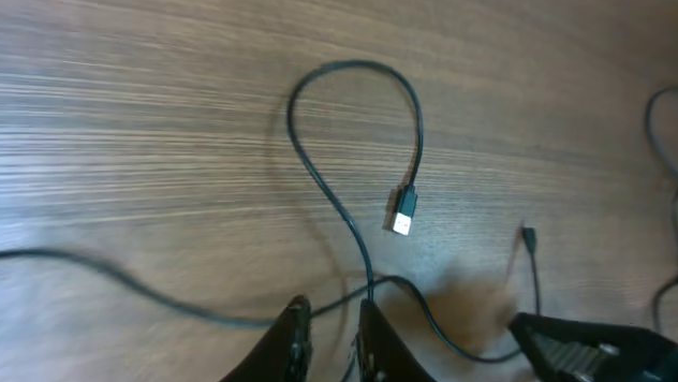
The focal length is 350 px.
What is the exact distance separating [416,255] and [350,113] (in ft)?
0.361

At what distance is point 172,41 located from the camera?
191mm

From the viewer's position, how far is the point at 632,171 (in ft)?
1.251

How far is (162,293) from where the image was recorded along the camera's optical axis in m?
0.178

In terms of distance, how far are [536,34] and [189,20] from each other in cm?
30.9

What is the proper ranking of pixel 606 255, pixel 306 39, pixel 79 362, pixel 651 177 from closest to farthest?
pixel 79 362
pixel 306 39
pixel 606 255
pixel 651 177

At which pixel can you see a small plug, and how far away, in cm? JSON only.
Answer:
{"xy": [528, 239], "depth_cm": 29.5}

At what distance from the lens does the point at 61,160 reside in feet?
0.541

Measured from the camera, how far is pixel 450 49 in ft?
0.915

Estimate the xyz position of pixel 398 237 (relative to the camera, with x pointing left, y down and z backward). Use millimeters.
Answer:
(-41, 32, -242)

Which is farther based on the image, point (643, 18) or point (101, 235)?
point (643, 18)

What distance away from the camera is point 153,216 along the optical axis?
0.180 metres

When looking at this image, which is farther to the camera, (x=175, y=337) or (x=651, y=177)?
(x=651, y=177)

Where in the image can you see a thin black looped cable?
(356, 64)

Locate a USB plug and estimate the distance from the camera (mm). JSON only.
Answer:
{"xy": [402, 208], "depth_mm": 238}

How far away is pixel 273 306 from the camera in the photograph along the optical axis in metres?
0.201

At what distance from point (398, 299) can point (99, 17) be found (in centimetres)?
23.9

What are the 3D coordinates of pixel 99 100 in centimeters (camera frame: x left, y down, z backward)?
(12.1, -4.6, -17.4)

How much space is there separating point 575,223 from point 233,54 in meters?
0.333

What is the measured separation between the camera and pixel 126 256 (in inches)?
6.79
